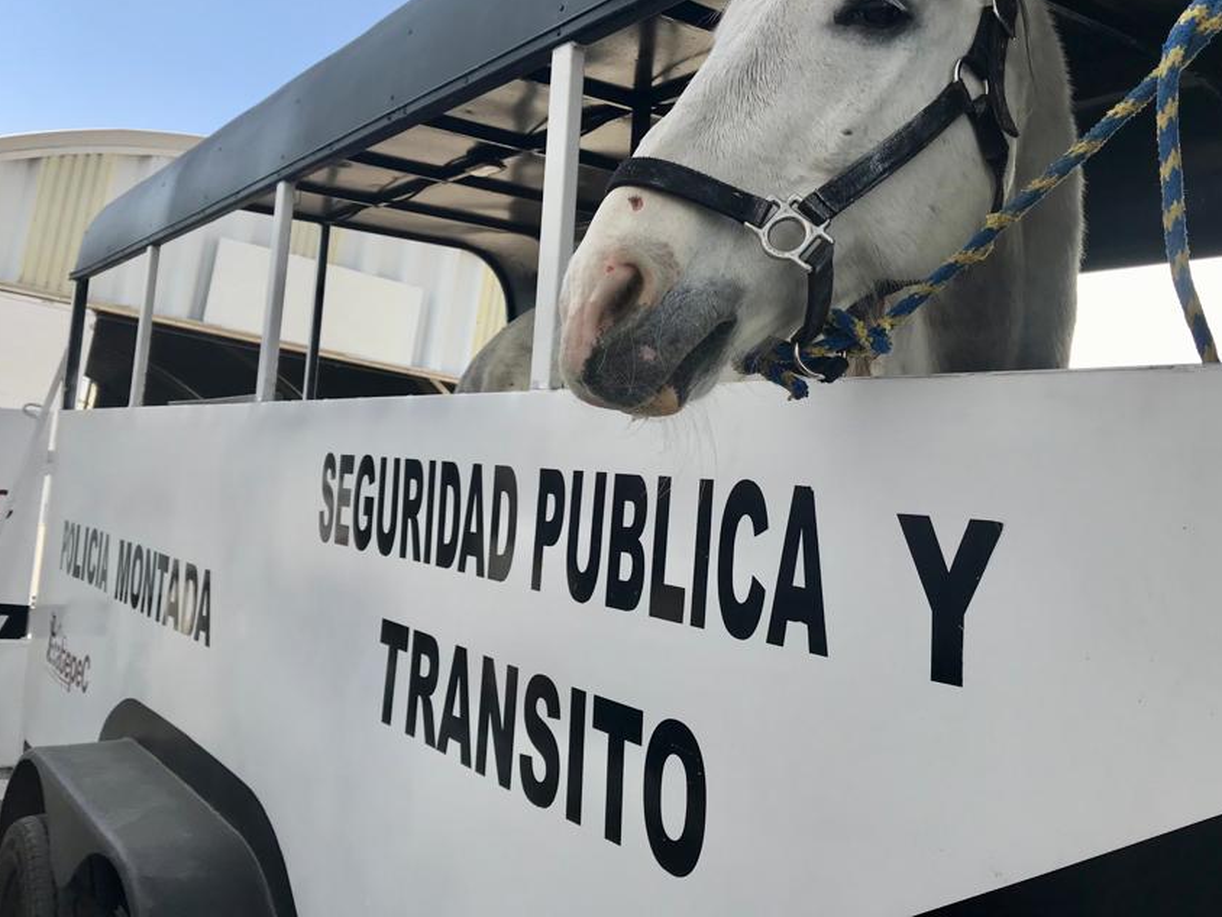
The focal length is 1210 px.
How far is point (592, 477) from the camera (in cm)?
141.4
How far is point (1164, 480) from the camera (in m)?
0.89
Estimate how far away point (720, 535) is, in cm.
123.0
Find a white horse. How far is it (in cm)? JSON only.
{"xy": [820, 118], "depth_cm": 114.8}
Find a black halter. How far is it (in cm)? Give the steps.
Position in the image: (863, 176)
Edges: (750, 229), (1002, 77)
Size in the image = sqrt((1002 - 750)^2 + (229 - 77)^2) = 294 px
Actual size ≈ 27.2 cm
Distance from the camera = focal length * actual size / size in the image = 1210 * 27.2 / 294 = 111.9 cm
